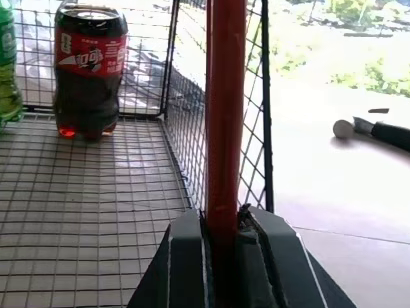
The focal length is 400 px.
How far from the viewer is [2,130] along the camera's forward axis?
363 millimetres

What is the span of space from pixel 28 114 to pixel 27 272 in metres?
0.215

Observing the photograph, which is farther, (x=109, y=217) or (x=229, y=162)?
(x=109, y=217)

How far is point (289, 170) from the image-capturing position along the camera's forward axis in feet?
1.349

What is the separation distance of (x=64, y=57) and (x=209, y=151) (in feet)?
0.921

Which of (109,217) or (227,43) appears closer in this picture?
(227,43)

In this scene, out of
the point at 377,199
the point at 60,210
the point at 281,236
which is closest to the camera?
the point at 281,236

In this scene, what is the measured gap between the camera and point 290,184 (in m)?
0.387

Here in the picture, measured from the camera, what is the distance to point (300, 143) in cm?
48.4

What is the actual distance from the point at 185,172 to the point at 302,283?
29.5cm

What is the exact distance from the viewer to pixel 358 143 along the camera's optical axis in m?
0.519

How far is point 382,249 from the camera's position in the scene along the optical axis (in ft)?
1.080

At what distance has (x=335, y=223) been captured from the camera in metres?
0.351

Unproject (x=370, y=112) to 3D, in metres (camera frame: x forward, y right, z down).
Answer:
(0.562, 0.227, -0.056)

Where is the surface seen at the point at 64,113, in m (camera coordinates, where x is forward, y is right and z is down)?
(0.353, -0.128, -0.037)

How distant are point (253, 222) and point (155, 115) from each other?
36.5 cm

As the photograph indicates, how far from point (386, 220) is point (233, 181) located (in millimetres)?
334

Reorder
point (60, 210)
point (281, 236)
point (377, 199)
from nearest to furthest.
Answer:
1. point (281, 236)
2. point (60, 210)
3. point (377, 199)

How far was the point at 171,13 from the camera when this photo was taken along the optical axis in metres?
0.401

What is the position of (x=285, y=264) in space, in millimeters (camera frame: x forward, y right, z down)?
(69, 14, 19)

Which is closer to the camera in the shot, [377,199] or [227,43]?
[227,43]

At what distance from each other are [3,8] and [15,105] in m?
0.085

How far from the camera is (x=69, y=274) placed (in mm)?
232
